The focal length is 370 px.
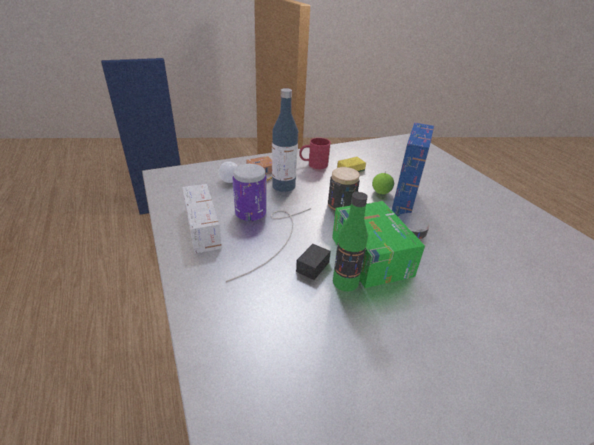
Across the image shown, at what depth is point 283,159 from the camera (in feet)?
3.549

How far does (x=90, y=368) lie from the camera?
4.800 feet

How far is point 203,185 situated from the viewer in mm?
1008

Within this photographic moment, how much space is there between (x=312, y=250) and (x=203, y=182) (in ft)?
1.635

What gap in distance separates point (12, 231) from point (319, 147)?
78.23 inches

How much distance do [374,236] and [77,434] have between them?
1247 mm

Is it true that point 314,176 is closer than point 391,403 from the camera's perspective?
No

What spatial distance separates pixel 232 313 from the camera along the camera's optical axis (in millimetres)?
749

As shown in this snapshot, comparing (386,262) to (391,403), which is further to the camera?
(386,262)

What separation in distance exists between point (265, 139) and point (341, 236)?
1.962 meters

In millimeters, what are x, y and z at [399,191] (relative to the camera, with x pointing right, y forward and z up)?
(286, 1024, 86)

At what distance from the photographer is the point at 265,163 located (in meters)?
1.237

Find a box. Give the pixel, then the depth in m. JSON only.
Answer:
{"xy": [384, 245], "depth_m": 0.796}

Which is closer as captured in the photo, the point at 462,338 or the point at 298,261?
the point at 462,338

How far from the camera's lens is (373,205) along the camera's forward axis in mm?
928

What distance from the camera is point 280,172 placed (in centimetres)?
110.8

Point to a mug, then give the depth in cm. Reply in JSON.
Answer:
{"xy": [317, 153], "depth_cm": 124.5}

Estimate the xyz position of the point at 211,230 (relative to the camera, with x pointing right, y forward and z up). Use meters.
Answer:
(-0.202, 0.869, -0.019)

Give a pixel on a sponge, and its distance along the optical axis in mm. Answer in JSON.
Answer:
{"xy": [353, 164], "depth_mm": 1252}

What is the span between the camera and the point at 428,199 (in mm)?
1148
